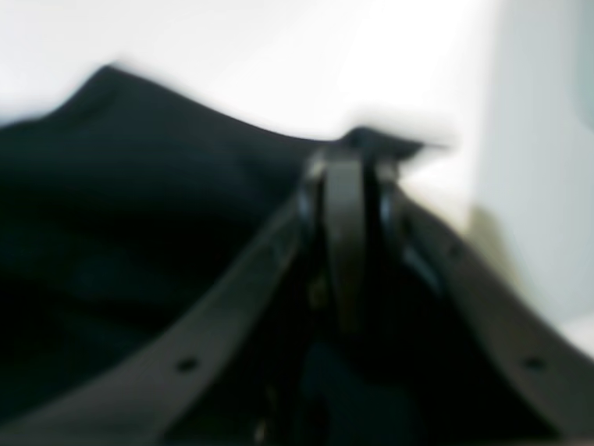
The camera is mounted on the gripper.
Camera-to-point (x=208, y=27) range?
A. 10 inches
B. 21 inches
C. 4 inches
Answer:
A. 10 inches
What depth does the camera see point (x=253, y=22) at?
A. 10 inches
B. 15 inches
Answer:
A. 10 inches
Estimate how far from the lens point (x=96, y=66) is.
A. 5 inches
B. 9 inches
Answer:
B. 9 inches
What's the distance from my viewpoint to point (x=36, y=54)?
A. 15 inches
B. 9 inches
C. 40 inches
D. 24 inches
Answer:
B. 9 inches
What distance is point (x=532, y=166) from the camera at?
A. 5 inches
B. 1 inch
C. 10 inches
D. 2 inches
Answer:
C. 10 inches
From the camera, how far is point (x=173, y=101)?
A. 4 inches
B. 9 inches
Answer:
B. 9 inches
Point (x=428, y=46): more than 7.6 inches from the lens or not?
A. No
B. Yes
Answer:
B. Yes
